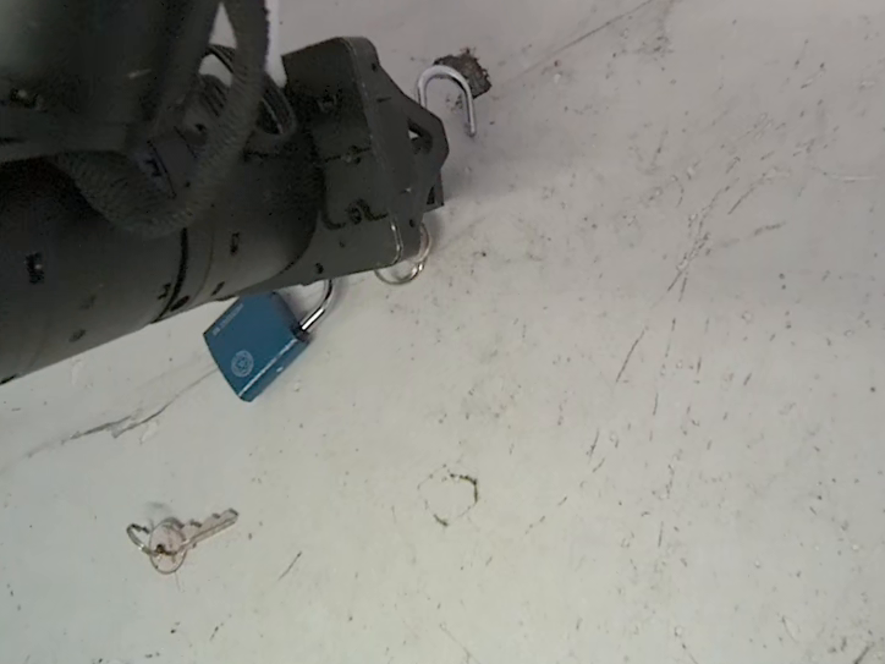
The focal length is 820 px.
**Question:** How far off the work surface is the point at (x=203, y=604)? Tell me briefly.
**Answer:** It's 0 mm up.

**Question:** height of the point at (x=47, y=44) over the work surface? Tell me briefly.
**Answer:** Its height is 212 mm.

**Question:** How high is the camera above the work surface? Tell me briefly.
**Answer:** It's 303 mm up.

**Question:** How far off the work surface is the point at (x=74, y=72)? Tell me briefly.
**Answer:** It's 207 mm up.

